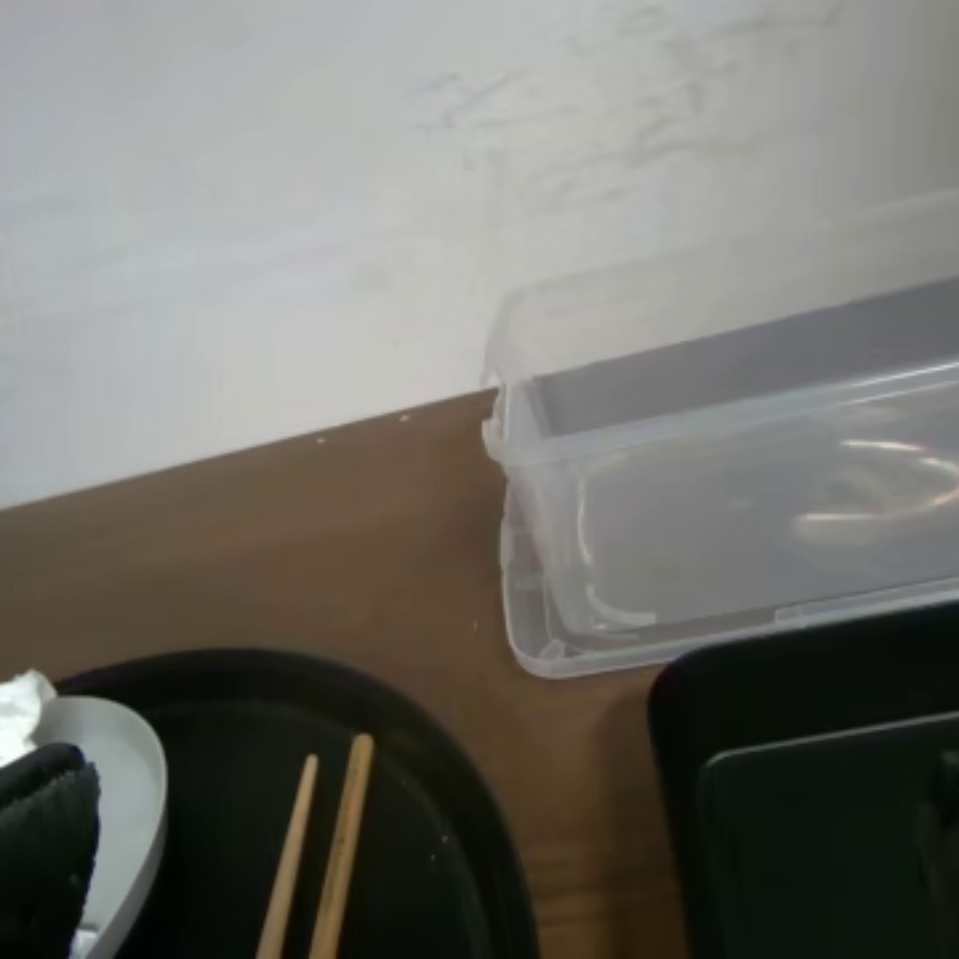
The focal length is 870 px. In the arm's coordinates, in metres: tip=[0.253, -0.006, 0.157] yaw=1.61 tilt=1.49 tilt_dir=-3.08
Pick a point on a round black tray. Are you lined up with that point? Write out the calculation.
Round black tray: pixel (246, 707)
Going straight down, the gripper lands: below the picture
Offset right in the picture ≈ -0.158 m
Offset up in the picture ≈ 0.214 m
Picture right, in the arm's axes = (cos(yaw), sin(yaw)) = (cos(1.61), sin(1.61)) = (-0.039, 0.999)
Picture up, in the arm's axes = (-sin(yaw), cos(yaw)) = (-0.999, -0.039)
Move = offset right · picture right + offset up · picture up = -0.158 · (-0.039, 0.999) + 0.214 · (-0.999, -0.039) = (-0.208, -0.166) m
Goal = tip + move = (0.253, -0.006) + (-0.208, -0.166) = (0.045, -0.172) m
Distance to move = √((-0.208)² + (-0.166)²) = 0.266 m
Lined up (within 0.02 m)? 0.266 ≥ 0.02, so no
